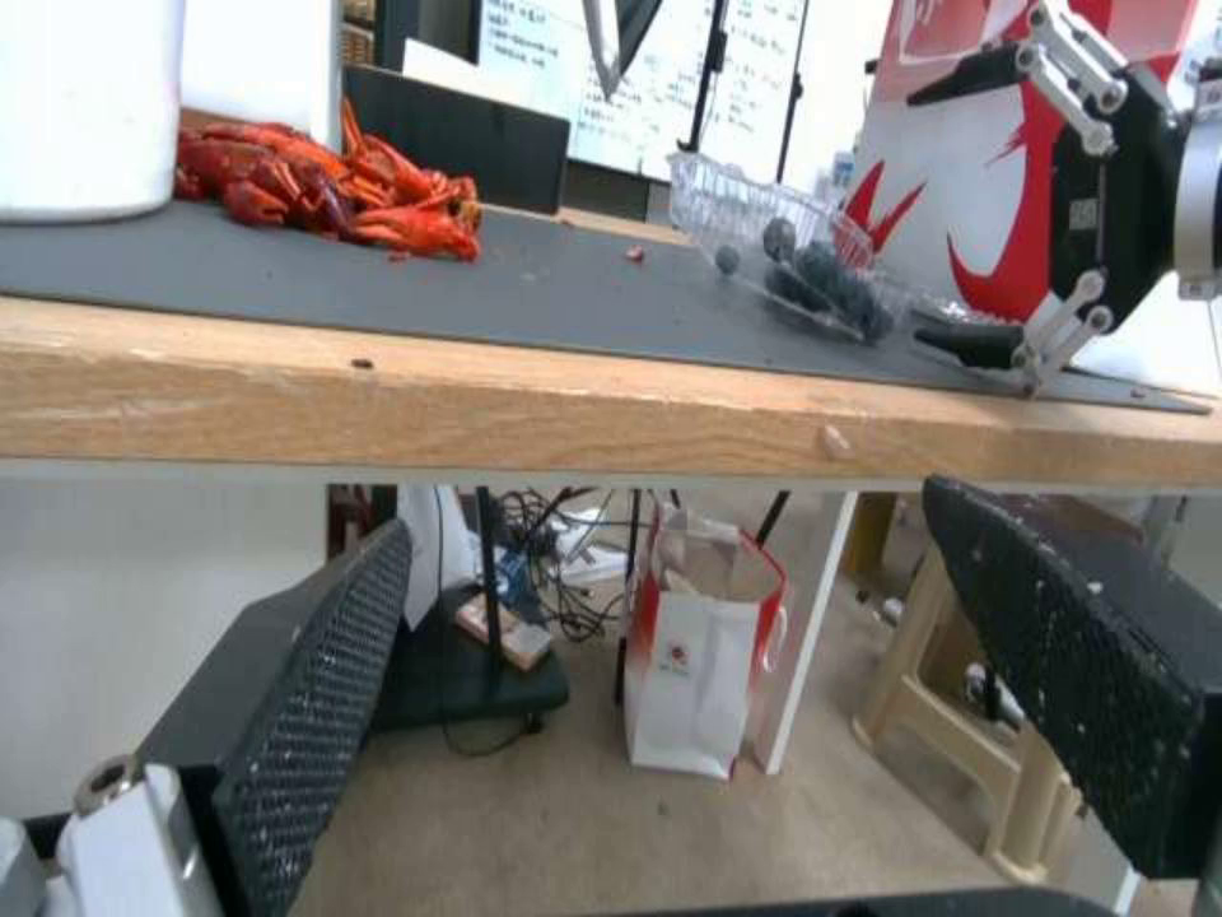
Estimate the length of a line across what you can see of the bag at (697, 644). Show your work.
Actual size ≈ 29.4 cm
Endpoints: (627, 630), (774, 661)
Size in the image = sqrt((774 - 627)^2 + (661 - 630)^2) = 150 px
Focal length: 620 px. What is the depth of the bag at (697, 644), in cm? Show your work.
Distance from the camera = focal length * actual size / size in the image = 620 * 29.4 / 150 = 121.5 cm
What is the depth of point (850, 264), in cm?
37.5
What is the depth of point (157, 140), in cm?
23.6
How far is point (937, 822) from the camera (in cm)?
125.8
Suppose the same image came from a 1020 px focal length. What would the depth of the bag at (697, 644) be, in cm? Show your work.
Distance from the camera = focal length * actual size / size in the image = 1020 * 29.4 / 150 = 199.9 cm
